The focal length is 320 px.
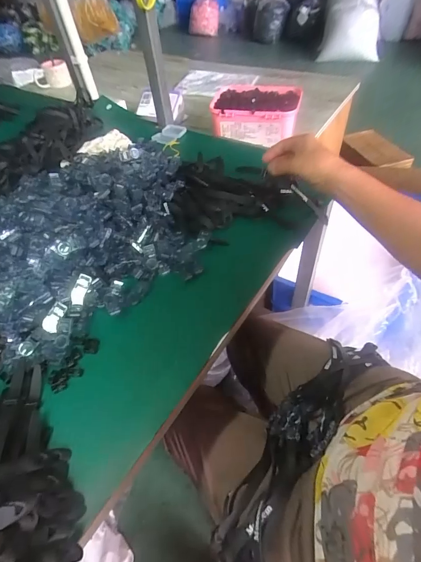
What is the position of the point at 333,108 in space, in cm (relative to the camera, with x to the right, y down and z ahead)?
(34.8, -48.9, 92.1)

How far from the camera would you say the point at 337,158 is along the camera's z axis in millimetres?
433

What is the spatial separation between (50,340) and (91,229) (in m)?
0.175

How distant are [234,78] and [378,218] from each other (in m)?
0.928

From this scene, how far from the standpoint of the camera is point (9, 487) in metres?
0.288

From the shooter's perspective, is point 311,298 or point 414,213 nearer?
point 414,213

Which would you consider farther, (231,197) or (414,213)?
(231,197)

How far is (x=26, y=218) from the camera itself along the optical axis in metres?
0.505

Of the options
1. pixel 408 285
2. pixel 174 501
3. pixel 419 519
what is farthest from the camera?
pixel 174 501

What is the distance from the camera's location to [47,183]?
1.958ft

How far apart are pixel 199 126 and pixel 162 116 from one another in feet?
0.373

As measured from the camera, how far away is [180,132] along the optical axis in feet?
2.481

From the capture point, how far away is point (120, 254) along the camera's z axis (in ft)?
1.696

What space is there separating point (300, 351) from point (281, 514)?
0.257 m

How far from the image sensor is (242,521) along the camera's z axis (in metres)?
0.396

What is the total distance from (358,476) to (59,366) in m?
0.364

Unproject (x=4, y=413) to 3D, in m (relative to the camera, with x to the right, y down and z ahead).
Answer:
(-0.225, 0.145, 0.355)

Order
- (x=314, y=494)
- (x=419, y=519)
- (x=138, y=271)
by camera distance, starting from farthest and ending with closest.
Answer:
(x=138, y=271) > (x=314, y=494) > (x=419, y=519)

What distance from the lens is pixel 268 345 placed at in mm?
587

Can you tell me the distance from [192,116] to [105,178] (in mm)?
544

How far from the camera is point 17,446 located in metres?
0.325

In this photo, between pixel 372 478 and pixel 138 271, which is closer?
pixel 372 478

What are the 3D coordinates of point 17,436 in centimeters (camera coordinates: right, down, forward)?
(-19.9, 16.0, 33.5)
